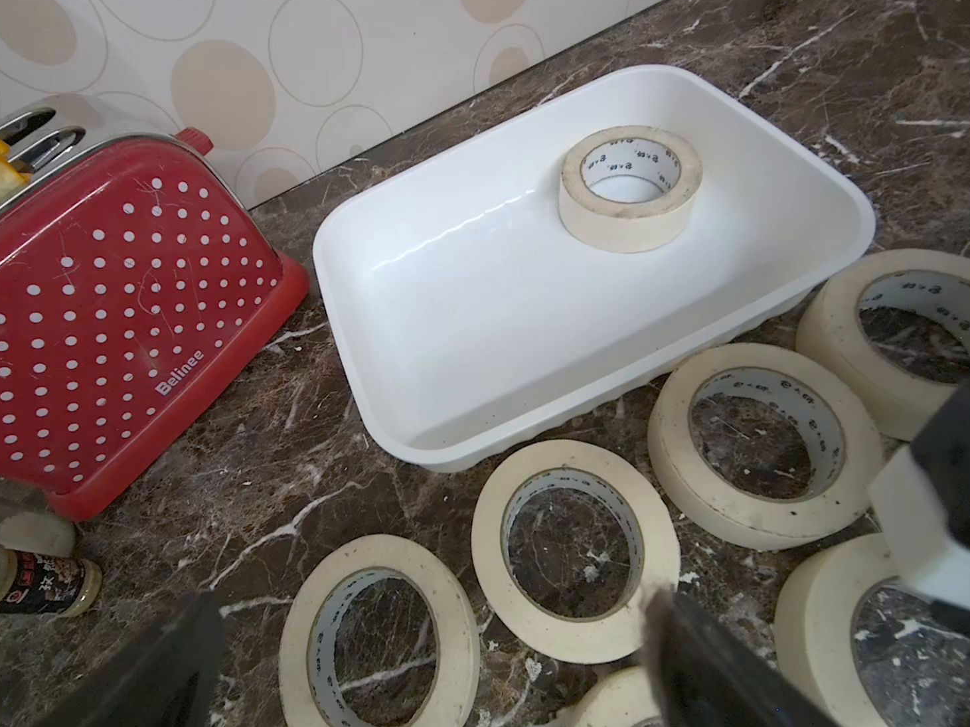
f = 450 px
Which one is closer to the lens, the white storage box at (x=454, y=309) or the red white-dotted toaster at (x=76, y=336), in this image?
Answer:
The red white-dotted toaster.
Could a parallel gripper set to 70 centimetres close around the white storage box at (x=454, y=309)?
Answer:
Yes.
